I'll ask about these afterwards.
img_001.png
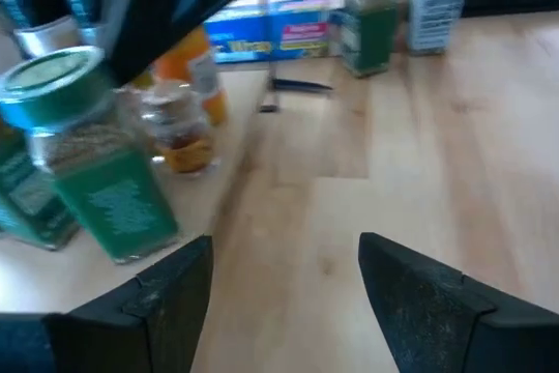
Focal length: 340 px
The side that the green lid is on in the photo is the left.
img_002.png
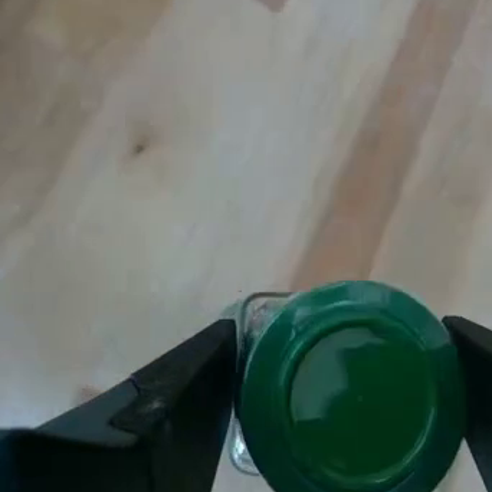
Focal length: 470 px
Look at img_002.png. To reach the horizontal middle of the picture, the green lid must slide left.
